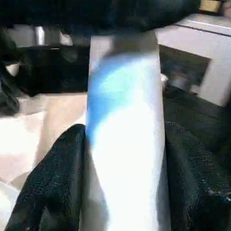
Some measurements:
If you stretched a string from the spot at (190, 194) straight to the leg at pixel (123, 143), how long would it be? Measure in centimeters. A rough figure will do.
Roughly 3 centimeters in a straight line.
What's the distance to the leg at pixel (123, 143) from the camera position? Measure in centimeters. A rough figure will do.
Maybe 8 centimeters.
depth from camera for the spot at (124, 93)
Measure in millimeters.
It's 90 millimeters away.
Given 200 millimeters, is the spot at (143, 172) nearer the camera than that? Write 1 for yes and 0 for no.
1
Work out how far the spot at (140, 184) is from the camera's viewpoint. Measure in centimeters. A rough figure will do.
About 8 centimeters.
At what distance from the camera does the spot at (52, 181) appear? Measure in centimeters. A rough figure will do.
Somewhere near 7 centimeters.
